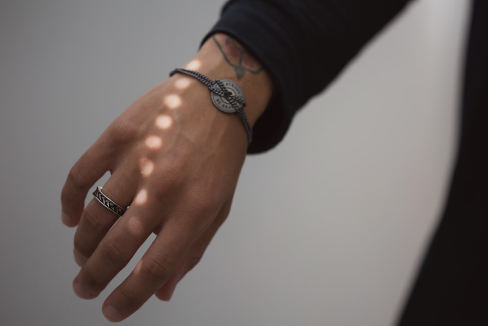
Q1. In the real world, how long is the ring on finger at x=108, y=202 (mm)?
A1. 22 mm

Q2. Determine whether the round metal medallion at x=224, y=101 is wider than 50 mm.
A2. no

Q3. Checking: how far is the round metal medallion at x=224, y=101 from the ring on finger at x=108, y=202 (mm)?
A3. 97 mm

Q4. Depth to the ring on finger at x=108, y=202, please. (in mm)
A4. 338 mm

